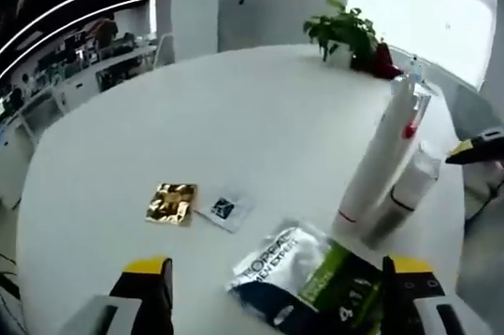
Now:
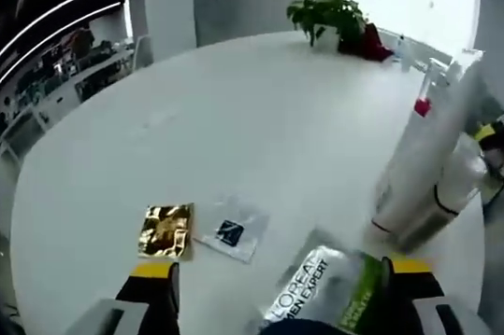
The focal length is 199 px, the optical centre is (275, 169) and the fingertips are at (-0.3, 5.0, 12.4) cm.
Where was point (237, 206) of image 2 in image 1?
[232, 188]
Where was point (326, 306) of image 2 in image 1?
[290, 277]
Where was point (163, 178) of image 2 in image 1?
[175, 162]
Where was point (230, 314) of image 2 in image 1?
[211, 271]
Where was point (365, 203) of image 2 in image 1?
[338, 198]
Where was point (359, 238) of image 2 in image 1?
[329, 225]
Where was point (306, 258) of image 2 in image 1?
[279, 235]
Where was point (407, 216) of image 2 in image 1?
[368, 208]
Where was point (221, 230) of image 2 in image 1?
[216, 206]
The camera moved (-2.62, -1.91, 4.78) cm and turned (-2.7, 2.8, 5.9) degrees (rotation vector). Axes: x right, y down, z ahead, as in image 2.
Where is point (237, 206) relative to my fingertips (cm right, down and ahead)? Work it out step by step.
In image 1: (232, 188)
Lens distortion: small
Without the rotation = (232, 188) rotated by (2.7, -2.8, -5.9) degrees = (224, 184)
Disparity in y = 184 − 206 = -22 px
Pixels from centre = 184 − 169 = 15 px
Depth = (focal length × move down − pixels from centre × move ahead) ÷ disparity = (199 × (-1.91) − 15 × 4.78) ÷ (-22) = (-380.09 − 71.7) ÷ (-22) = -451.79 ÷ (-22) = 20.5 cm
Right of the camera = (x − centre x) × depth ÷ focal length = (237 − 275) × 20.5 ÷ 199 = -3.9 cm
Down from the camera = (y − centre y) × depth ÷ focal length = (206 − 169) × 20.5 ÷ 199 = 3.8 cm
Offset = (right, down, depth) − fingertips = (-3.9, 3.8, 20.5) − (-0.3, 5.0, 12.4) = (-3.6, -1.2, 8.1) cm
Would closing now pinch that exact spot? no
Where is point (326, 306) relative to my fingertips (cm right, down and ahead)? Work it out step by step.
In image 1: (290, 277)
Lens distortion: too large to triangulate
Estimated depth ≈ 13.3 cm
Right of the camera ≈ 4.3 cm
Down from the camera ≈ 11.5 cm
Offset = (right, down, depth) − fingertips = (4.3, 11.5, 13.3) − (-0.3, 5.0, 12.4) = (4.6, 6.5, 0.9) cm
Would closing now pinch that exact spot? no
